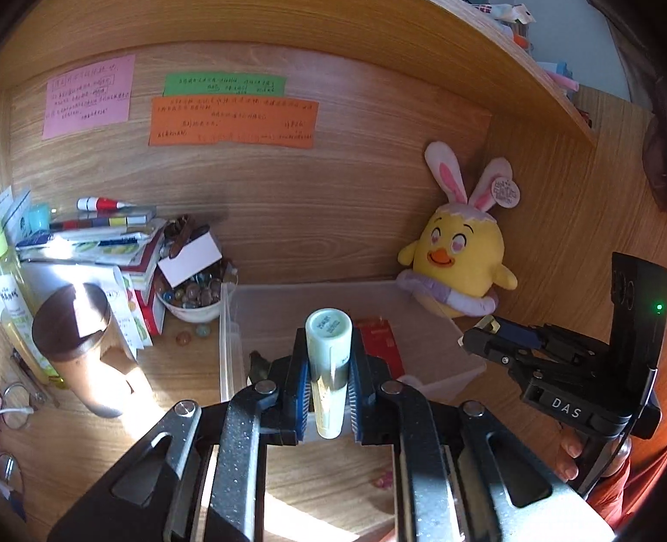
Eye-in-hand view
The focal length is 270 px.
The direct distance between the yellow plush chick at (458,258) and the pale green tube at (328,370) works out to 0.315 meters.
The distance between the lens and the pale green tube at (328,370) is 0.098 meters.
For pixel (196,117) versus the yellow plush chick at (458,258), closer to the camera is pixel (196,117).
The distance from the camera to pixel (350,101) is 0.297 meters.
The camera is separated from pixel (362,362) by 0.094 meters.
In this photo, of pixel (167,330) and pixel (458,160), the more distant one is pixel (458,160).
